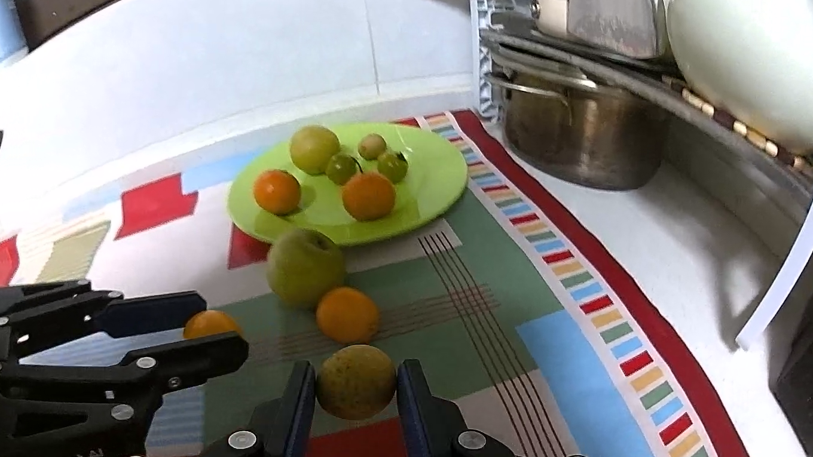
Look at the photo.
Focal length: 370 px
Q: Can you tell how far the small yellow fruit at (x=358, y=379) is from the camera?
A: 0.109 m
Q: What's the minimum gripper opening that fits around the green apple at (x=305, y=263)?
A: 0.047 m
